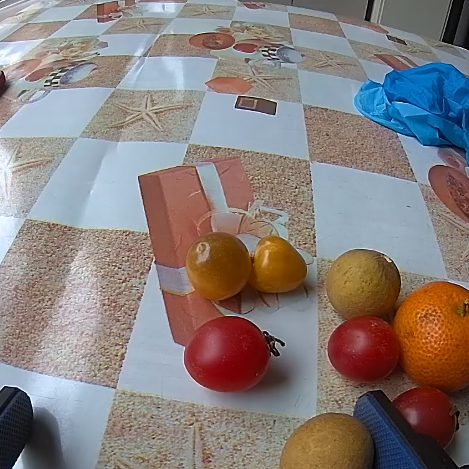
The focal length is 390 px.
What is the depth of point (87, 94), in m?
0.238
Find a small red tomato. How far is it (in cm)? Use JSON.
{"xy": [428, 414], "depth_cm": 9.3}
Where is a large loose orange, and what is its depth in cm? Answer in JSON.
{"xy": [443, 336], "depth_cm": 10.0}
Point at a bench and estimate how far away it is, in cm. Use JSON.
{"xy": [76, 293], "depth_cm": 14.1}
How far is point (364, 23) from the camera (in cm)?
39.2
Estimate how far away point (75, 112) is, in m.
0.223
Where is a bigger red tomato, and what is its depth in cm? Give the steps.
Pixel: (228, 355)
Opposite edges: (194, 333), (263, 377)
Span in pixels = √((263 − 194)² + (377 − 333)²) = 82 px
Real span ≈ 2.4 cm
Depth = focal length × real span ÷ span in pixels = 390 × 2.4 ÷ 82 = 11.4 cm
